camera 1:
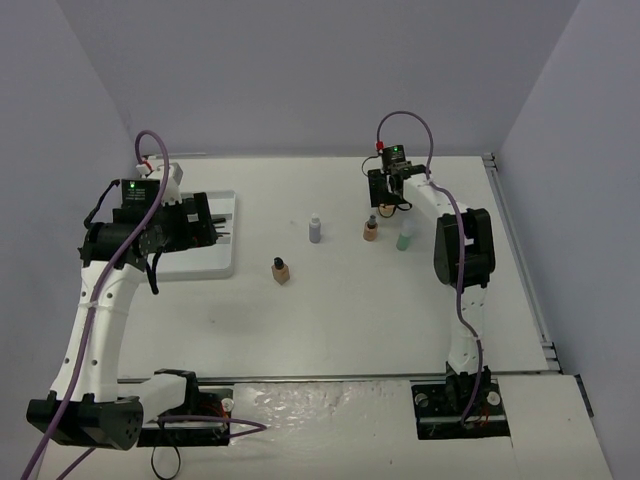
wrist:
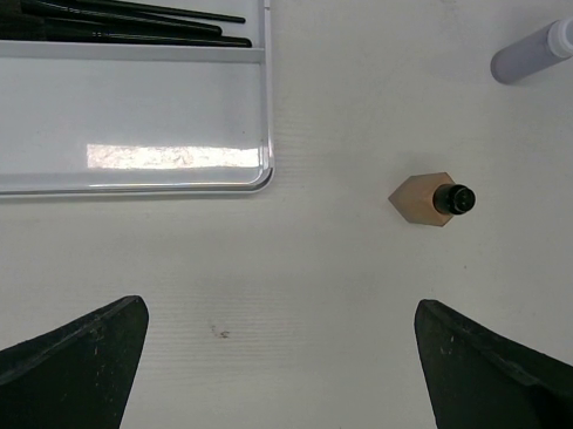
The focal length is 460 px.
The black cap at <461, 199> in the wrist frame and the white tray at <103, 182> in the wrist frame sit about 273 mm from each other.
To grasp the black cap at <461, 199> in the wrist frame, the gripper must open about 28 mm.
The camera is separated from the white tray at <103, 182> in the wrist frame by 363 mm.
